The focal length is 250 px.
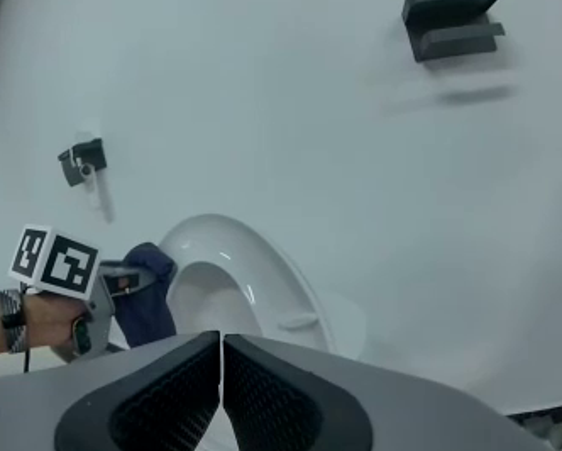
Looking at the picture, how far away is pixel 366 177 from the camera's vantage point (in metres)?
0.520

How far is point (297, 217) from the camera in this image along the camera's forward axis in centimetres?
59.4

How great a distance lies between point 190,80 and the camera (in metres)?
0.561

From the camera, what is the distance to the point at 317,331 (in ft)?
1.007

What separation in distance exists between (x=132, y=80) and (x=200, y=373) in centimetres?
82.1

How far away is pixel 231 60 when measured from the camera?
51.7 cm

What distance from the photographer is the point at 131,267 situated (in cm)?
31.5

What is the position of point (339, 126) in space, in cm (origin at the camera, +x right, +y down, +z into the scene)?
(12.3, -19.7, 50.3)

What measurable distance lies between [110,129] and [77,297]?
2.380 ft

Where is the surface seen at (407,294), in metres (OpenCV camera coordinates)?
(0.287, 0.154, 0.567)

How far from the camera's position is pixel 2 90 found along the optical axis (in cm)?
90.7

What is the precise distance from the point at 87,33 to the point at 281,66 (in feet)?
2.522

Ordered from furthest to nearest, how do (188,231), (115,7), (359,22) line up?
(115,7)
(359,22)
(188,231)

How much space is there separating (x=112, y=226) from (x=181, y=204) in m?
0.388

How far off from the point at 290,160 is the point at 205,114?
0.244 meters

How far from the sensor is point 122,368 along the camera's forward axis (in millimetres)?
70

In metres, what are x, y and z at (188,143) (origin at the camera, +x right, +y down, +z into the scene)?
(-0.238, -0.218, 0.621)

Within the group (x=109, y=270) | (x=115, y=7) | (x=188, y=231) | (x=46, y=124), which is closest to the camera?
(x=109, y=270)

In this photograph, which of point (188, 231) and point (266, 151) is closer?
point (188, 231)

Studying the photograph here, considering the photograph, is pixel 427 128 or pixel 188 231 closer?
pixel 188 231

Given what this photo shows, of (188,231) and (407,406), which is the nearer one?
(407,406)

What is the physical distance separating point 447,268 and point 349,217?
239mm

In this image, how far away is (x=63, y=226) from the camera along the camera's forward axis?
3.224 ft
